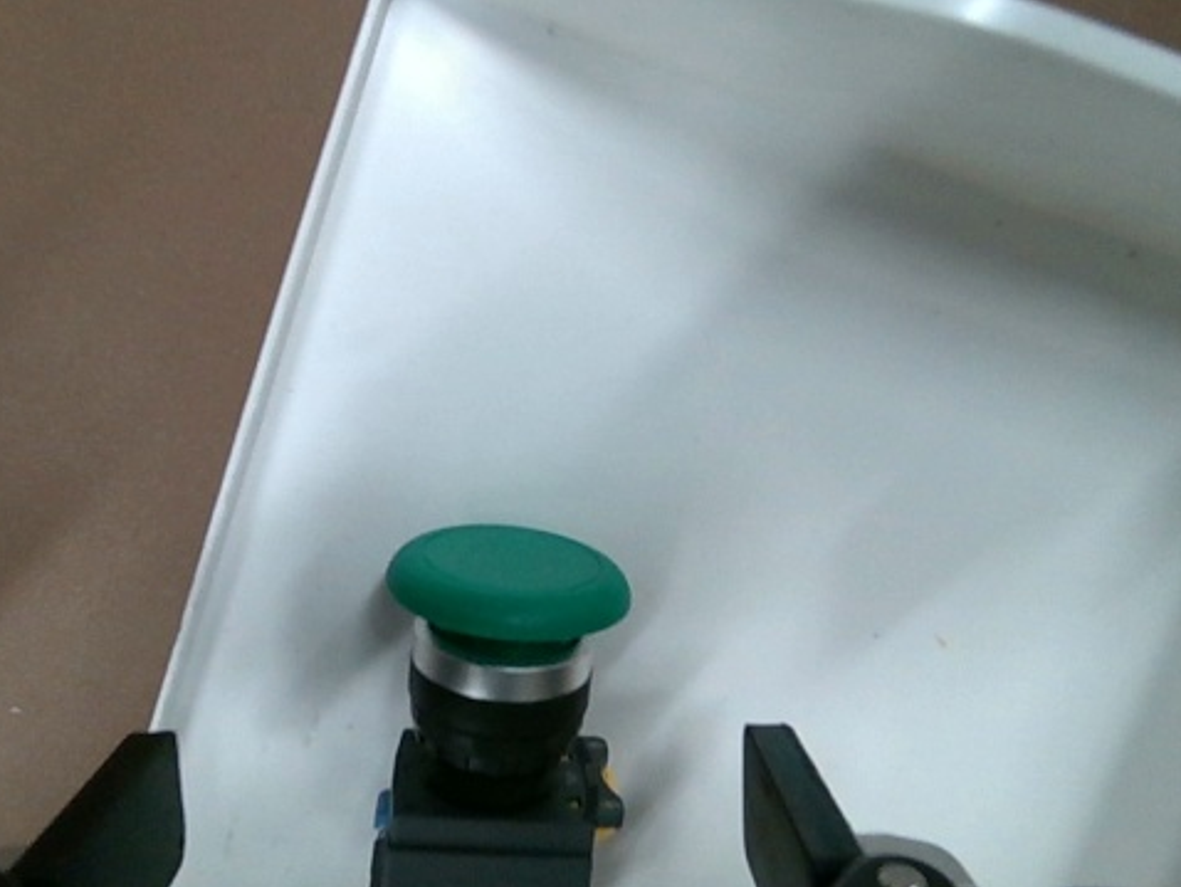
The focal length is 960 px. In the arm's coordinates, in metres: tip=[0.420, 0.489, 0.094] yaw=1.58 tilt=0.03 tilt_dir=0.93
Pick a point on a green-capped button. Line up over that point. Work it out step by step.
Green-capped button: pixel (510, 584)
Spot straight below the gripper: (464, 692)
Offset right in the picture ≈ 0.009 m
Offset up in the picture ≈ 0.020 m
Picture right, in the arm's axes = (cos(yaw), sin(yaw)) = (cos(1.58), sin(1.58)) = (-0.009, 1.000)
Picture up, in the arm's axes = (-sin(yaw), cos(yaw)) = (-1.000, -0.009)
Move = offset right · picture right + offset up · picture up = 0.009 · (-0.009, 1.000) + 0.020 · (-1.000, -0.009) = (-0.020, 0.009) m
New position = tip + move = (0.420, 0.489) + (-0.020, 0.009) = (0.400, 0.498) m
Distance to move = √((-0.020)² + 0.009²) = 0.022 m
Lined up before the move (within 0.02 m)? 0.022 ≥ 0.02, so no
